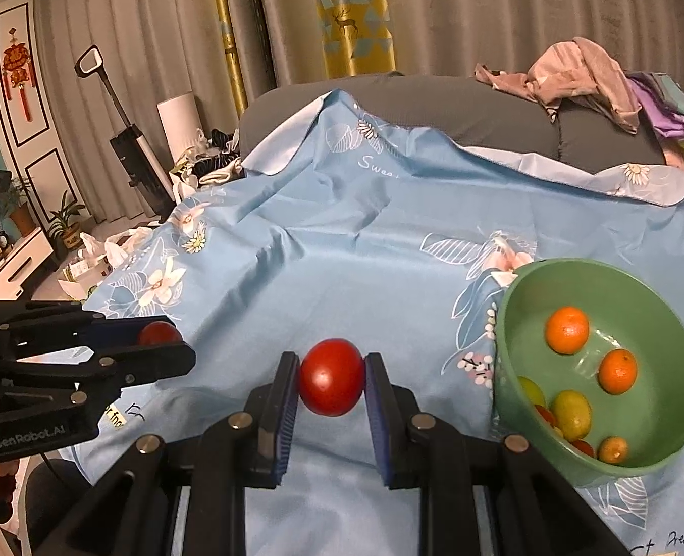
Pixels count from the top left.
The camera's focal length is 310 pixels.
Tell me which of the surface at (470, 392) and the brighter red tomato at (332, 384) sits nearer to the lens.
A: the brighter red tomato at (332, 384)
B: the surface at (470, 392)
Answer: A: the brighter red tomato at (332, 384)
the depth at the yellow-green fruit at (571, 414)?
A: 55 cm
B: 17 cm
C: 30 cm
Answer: B: 17 cm
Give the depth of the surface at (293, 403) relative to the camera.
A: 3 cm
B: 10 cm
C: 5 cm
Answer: B: 10 cm
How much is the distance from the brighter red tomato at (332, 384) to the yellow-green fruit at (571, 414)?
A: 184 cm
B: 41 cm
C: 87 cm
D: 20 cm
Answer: D: 20 cm
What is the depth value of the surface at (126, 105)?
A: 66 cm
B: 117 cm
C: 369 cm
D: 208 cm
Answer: B: 117 cm
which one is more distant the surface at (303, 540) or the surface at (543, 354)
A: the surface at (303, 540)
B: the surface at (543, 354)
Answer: B: the surface at (543, 354)
